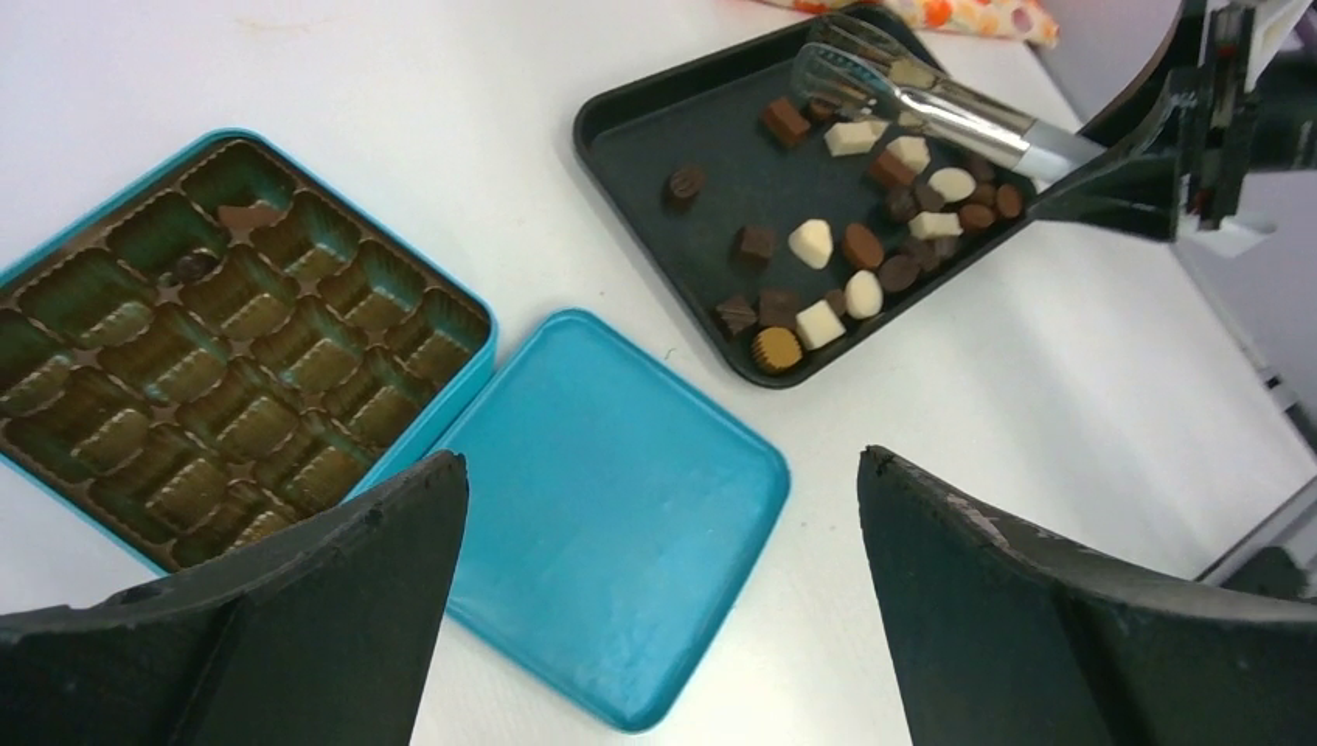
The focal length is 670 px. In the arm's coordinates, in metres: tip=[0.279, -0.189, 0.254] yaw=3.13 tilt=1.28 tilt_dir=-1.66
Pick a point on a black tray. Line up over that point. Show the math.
Black tray: at (674, 120)
Spot straight below the gripper: (556, 574)
Gap right in the image ≈ 0.070 m
Gap up in the image ≈ 0.329 m
Image right, in the arm's axes = (cos(yaw), sin(yaw)) = (cos(3.13), sin(3.13)) = (-1.000, 0.012)
Image up, in the arm's axes = (-sin(yaw), cos(yaw)) = (-0.012, -1.000)
Move = gap right * image right + gap up * image up = 0.070 * (-1.000, 0.012) + 0.329 * (-0.012, -1.000) = (-0.074, -0.328) m
Goal = tip + move = (0.279, -0.189) + (-0.074, -0.328) = (0.205, -0.517) m
Length of the move = sqrt((-0.074)^2 + (-0.328)^2) = 0.336 m
Lined up before the move (within 0.02 m)? 0.336 >= 0.02, so no
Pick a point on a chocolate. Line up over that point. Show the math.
Chocolate: at (788, 125)
Spot straight below the gripper: (556, 574)
Gap right in the image ≈ 0.157 m
Gap up in the image ≈ 0.335 m
Image right, in the arm's axes = (cos(yaw), sin(yaw)) = (cos(3.13), sin(3.13)) = (-1.000, 0.012)
Image up, in the arm's axes = (-sin(yaw), cos(yaw)) = (-0.012, -1.000)
Move = gap right * image right + gap up * image up = 0.157 * (-1.000, 0.012) + 0.335 * (-0.012, -1.000) = (-0.161, -0.333) m
Goal = tip + move = (0.279, -0.189) + (-0.161, -0.333) = (0.118, -0.522) m
Length of the move = sqrt((-0.161)^2 + (-0.333)^2) = 0.370 m
Lined up before the move (within 0.02 m)? 0.370 >= 0.02, so no
